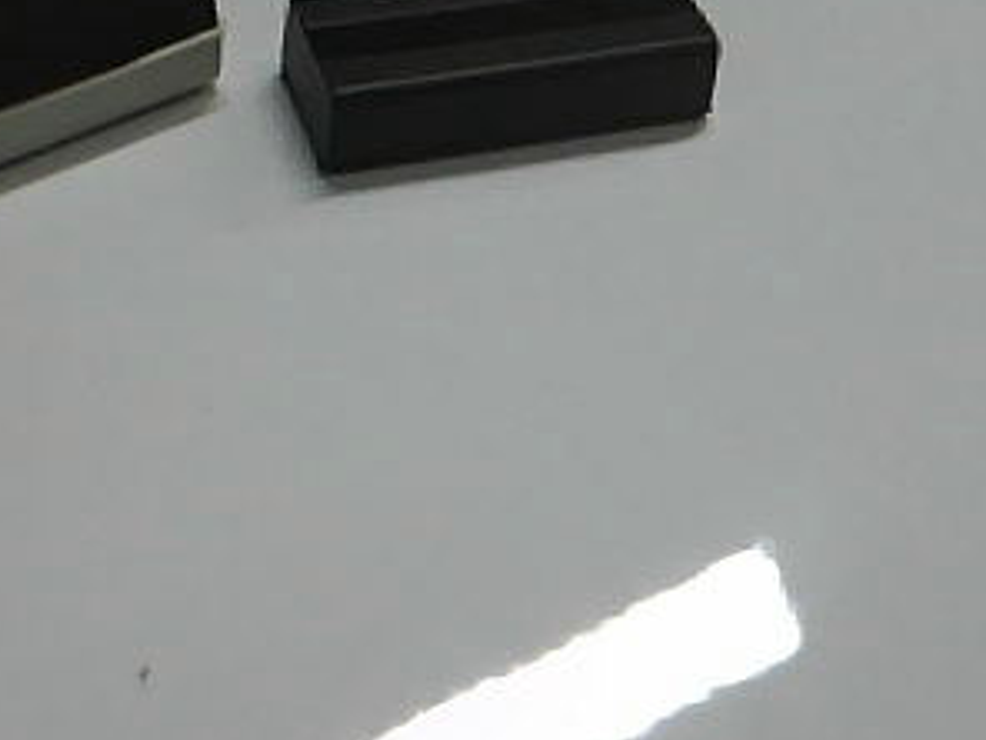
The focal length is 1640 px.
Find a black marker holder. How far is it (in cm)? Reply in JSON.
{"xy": [501, 58], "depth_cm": 48.1}
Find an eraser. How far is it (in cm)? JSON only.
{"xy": [18, 58], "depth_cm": 47.4}
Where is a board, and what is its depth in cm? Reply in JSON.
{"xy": [781, 245], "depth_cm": 47.8}
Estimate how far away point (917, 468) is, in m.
0.432
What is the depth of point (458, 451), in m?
0.431
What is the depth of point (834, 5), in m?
0.543
